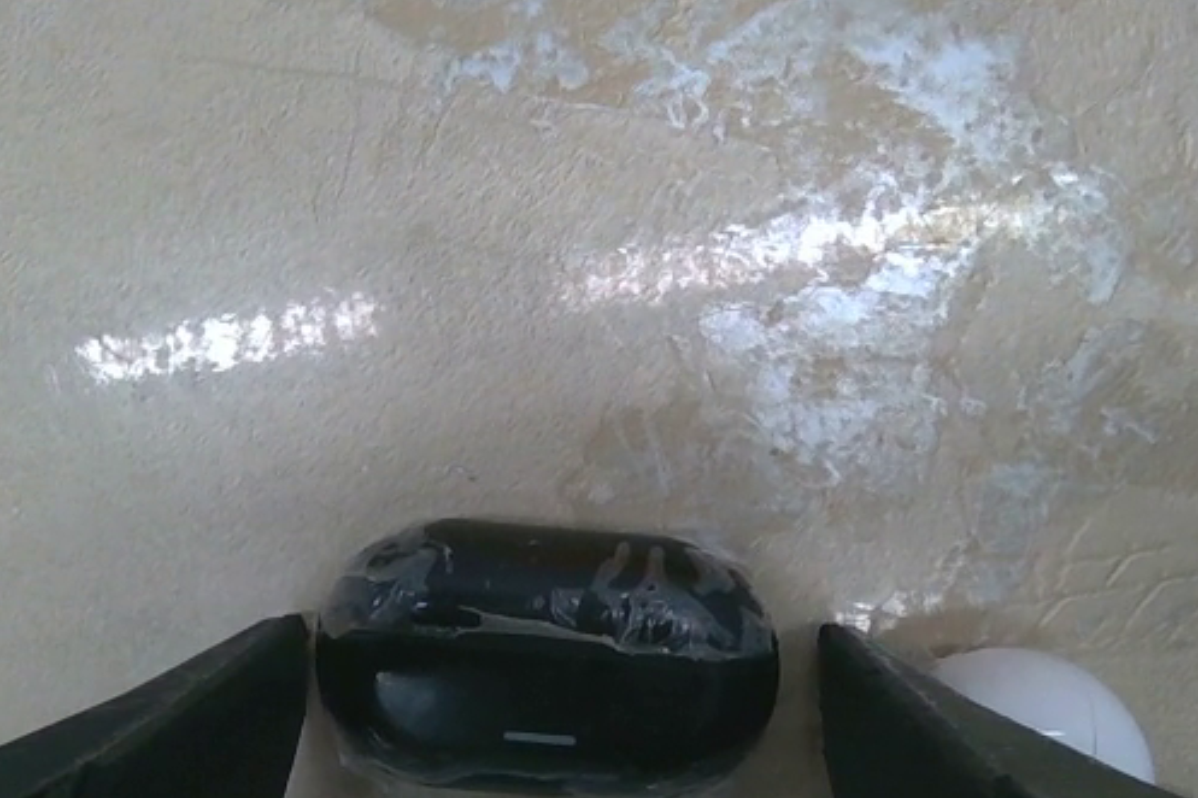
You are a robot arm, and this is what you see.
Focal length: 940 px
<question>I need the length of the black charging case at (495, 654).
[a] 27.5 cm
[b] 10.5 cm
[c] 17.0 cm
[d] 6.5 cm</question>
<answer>d</answer>
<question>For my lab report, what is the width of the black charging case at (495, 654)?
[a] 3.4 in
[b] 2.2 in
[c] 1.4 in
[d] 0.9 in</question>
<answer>c</answer>
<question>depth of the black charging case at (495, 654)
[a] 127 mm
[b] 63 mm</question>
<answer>a</answer>
